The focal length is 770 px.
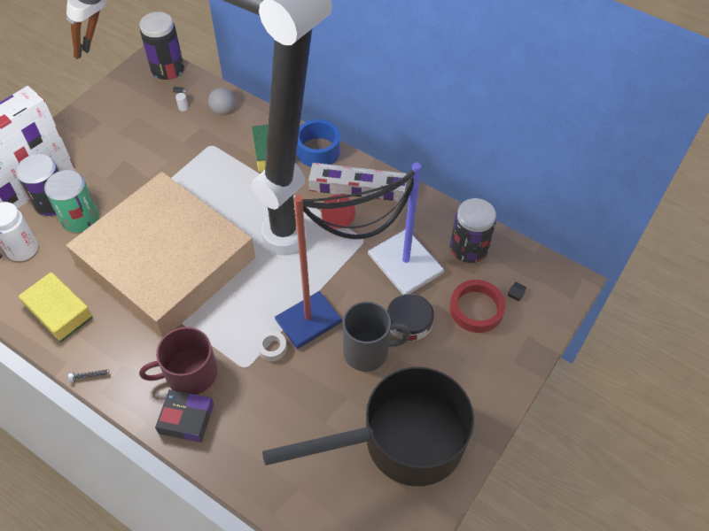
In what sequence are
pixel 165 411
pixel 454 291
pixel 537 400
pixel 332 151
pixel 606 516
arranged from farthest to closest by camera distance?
1. pixel 537 400
2. pixel 606 516
3. pixel 332 151
4. pixel 454 291
5. pixel 165 411

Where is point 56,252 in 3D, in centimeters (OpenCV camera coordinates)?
(-57.8, -2.5, 149.5)

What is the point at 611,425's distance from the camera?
6.796 feet

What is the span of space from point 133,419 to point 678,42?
1117mm

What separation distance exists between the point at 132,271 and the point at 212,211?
188 millimetres

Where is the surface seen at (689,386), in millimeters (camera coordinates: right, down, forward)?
(927, 335, 2137)

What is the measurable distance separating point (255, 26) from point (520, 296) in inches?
39.17

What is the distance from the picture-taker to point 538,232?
185.3cm

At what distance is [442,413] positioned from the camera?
4.301ft

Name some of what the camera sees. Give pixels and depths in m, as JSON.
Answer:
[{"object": "jar", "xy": [161, 45], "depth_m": 1.676}, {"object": "box", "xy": [184, 416], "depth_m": 1.277}, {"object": "mug", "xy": [184, 358], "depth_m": 1.365}]

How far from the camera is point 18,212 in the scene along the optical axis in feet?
4.629

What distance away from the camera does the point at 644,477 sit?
1.992 meters

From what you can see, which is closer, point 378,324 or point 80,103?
point 378,324

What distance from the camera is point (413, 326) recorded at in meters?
1.370

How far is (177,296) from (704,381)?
152.8cm

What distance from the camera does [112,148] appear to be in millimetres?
1646

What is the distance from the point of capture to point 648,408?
2.099 m

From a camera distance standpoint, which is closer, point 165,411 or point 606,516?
point 165,411
